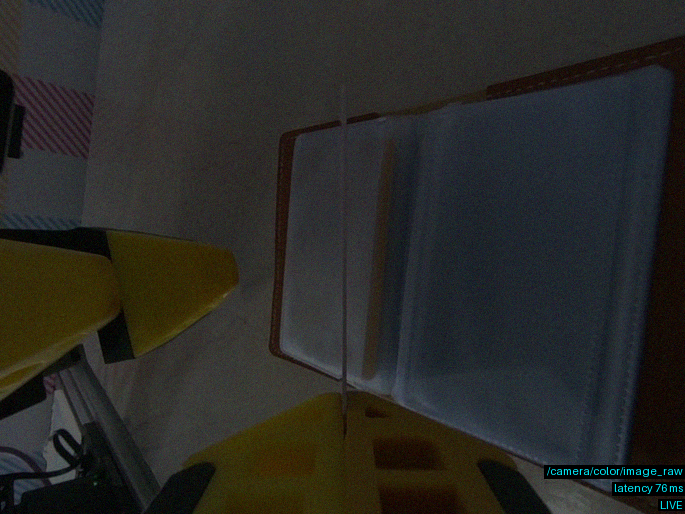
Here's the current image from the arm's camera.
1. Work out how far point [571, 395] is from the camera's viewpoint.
0.099 metres
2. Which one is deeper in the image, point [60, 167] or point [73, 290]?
point [60, 167]
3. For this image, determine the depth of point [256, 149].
0.228 metres
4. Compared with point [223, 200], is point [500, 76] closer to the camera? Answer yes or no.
yes
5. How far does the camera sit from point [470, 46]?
0.135 metres
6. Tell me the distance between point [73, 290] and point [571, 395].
0.121 metres
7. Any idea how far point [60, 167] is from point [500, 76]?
0.620 metres
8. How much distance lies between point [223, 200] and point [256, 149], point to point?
0.043 metres
